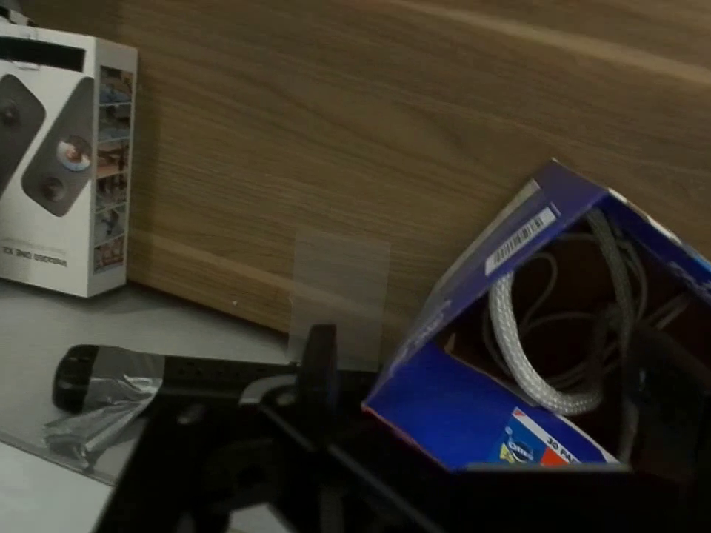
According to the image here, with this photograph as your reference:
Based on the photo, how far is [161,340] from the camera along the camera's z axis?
0.520 meters

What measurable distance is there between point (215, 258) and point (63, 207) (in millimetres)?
140

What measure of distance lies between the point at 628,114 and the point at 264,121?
315mm

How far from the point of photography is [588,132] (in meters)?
0.444

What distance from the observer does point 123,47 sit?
505 mm

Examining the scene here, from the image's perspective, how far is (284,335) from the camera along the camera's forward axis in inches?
22.83

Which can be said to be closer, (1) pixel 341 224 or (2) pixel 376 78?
(2) pixel 376 78

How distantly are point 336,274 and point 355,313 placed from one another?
0.042 metres

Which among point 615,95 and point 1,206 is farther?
point 1,206

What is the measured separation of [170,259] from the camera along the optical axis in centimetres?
56.2

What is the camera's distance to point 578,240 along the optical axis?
0.466 meters

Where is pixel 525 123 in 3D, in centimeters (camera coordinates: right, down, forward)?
(14.4, -12.1, 45.3)

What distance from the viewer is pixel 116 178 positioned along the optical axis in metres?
0.531

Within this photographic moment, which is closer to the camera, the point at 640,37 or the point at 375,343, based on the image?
the point at 640,37

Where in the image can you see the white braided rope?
(511, 342)

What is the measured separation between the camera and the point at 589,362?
477 millimetres

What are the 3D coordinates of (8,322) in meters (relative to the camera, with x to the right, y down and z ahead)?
(-0.300, 0.049, 0.486)

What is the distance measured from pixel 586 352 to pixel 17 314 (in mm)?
512
